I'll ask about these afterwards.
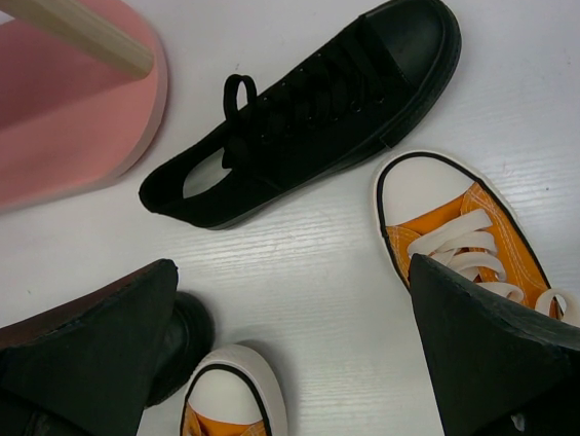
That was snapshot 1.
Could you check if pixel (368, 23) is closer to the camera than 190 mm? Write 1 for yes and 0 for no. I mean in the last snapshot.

0

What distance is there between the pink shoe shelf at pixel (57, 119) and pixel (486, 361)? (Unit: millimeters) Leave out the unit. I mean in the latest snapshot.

409

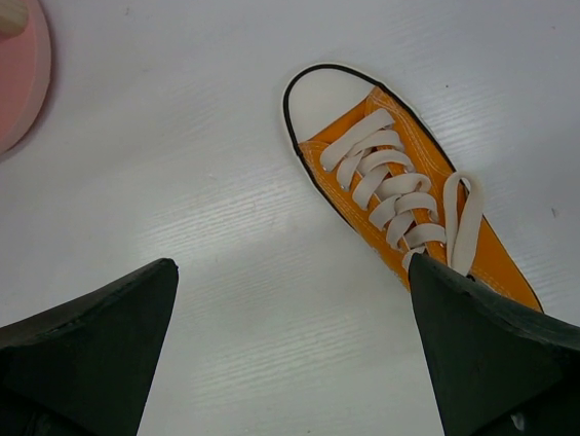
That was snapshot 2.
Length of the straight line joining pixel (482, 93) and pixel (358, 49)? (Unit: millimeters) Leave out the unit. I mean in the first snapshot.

101

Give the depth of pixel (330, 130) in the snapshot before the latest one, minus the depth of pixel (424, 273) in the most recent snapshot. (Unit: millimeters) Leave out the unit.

147

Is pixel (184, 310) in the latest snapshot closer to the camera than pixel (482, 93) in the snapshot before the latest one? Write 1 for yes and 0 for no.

0

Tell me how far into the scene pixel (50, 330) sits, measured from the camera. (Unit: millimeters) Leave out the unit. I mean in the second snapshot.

85

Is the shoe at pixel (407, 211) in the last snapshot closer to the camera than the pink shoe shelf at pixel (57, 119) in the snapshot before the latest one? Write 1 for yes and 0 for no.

1

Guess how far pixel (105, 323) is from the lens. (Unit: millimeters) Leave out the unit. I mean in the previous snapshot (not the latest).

99

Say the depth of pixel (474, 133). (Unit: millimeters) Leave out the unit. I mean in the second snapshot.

283

